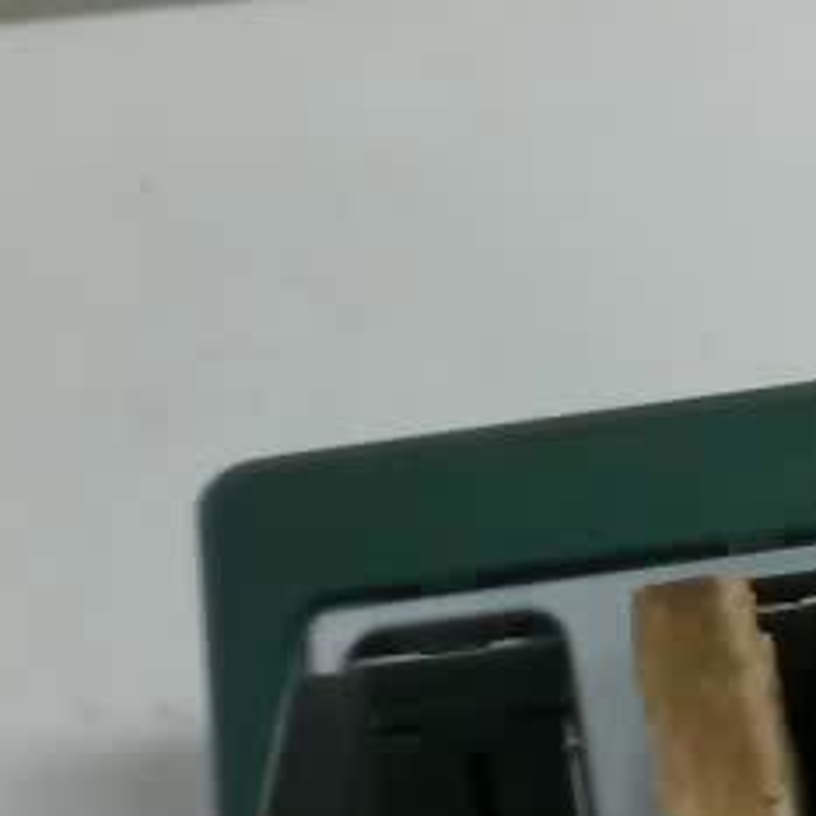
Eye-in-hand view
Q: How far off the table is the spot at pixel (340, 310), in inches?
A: 0.0 in
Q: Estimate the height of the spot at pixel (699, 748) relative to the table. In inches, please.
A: 8.3 in
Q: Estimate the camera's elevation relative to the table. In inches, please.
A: 17.6 in
